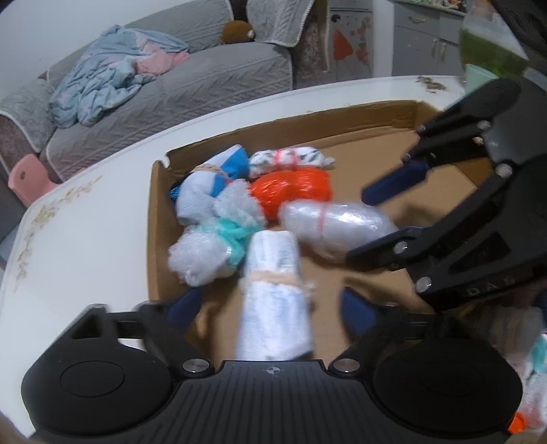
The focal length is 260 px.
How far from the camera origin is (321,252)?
0.170m

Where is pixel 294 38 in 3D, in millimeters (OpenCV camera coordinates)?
(88, -776, 812)

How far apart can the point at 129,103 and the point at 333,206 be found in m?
0.985

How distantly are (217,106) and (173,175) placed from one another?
823 millimetres

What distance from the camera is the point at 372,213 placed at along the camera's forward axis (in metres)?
0.150

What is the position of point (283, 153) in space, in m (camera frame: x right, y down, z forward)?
(0.010, -0.070, 0.223)

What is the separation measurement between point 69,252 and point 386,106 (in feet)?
1.328

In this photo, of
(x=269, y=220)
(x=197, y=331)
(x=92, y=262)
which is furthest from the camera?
(x=92, y=262)

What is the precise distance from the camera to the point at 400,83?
0.404 meters

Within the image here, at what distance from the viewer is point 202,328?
0.522 feet

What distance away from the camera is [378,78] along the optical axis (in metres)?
0.422

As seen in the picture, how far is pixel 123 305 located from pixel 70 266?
0.343ft

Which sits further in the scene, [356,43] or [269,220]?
[356,43]

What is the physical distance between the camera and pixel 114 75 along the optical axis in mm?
753

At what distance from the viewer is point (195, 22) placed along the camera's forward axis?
3.257 ft

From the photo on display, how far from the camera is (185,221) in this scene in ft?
0.585

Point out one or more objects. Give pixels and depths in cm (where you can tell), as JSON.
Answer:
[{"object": "tan band", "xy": [275, 278]}, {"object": "white table", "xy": [85, 239], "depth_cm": 23.4}, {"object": "grey sofa", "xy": [171, 85], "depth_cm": 82.1}, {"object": "shallow cardboard box", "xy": [157, 219], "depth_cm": 16.6}]

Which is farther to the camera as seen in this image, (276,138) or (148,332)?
(276,138)
